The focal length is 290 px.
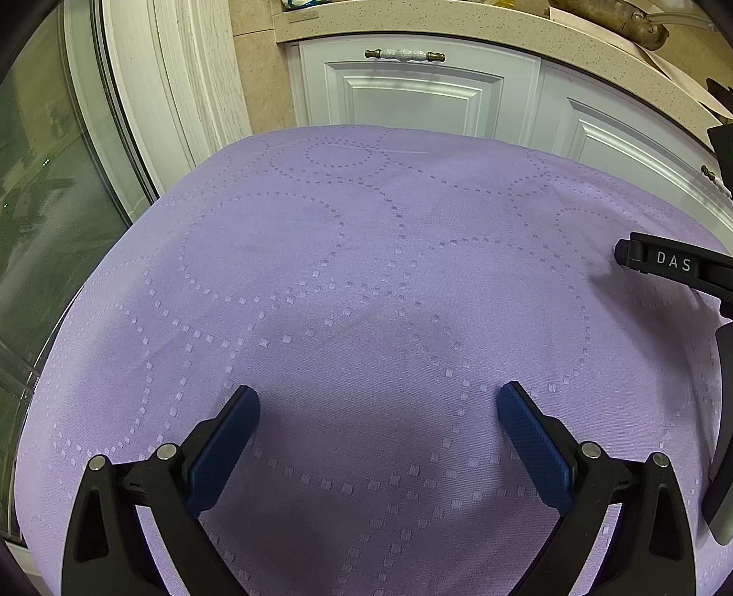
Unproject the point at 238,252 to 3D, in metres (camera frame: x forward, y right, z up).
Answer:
(0.147, -0.070, 0.025)

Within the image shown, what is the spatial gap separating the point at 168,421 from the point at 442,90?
47.8 cm

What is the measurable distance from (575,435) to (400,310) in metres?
0.093

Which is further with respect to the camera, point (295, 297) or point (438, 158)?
point (438, 158)

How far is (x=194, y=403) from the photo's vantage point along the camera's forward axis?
9.8 centimetres

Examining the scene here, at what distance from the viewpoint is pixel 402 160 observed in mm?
210

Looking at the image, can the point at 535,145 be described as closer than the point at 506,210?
No

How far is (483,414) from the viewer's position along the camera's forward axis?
0.095m

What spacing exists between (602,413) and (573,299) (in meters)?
0.062

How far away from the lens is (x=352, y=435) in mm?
94

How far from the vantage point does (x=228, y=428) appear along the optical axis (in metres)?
0.077

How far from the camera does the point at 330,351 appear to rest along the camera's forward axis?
11.2 cm

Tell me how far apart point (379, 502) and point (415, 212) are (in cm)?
14.7

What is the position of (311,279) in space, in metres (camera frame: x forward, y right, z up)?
(0.134, -0.026, 0.009)

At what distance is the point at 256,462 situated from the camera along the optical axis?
8.7cm

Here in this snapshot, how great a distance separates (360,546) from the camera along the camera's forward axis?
6.9 cm

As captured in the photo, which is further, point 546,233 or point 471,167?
point 471,167

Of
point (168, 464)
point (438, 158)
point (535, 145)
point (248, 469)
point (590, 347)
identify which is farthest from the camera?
point (535, 145)

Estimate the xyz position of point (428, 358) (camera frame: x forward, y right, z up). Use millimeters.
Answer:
(110, 24, -24)

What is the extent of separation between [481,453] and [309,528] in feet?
0.214

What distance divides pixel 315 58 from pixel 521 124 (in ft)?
1.130

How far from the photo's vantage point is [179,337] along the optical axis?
0.380 feet

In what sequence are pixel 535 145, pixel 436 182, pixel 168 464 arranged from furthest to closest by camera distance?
pixel 535 145 > pixel 436 182 > pixel 168 464
